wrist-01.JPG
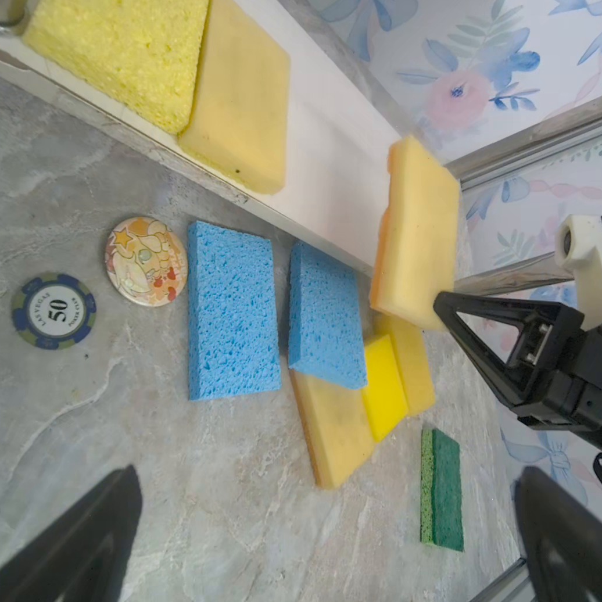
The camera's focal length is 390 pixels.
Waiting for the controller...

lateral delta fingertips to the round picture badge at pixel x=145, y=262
Maybe 12 centimeters to the left.
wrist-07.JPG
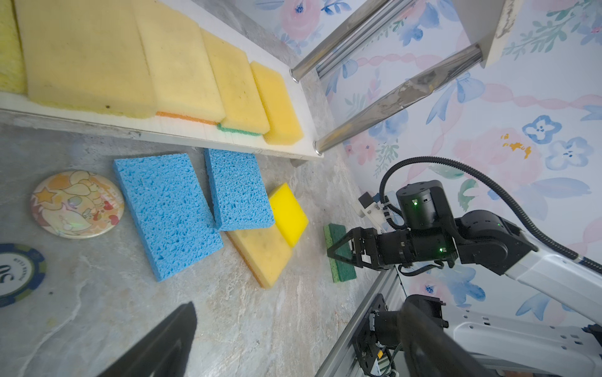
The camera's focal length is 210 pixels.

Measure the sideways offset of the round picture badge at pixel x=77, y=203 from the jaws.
Roughly 19 centimeters to the left for the round picture badge at pixel x=77, y=203.
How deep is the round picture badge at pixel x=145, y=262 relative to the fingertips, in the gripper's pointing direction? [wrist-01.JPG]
I'd say 17 centimeters.
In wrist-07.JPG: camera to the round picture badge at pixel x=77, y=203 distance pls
Close to 18 centimeters.
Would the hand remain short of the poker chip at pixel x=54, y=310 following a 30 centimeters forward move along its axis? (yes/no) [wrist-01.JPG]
no
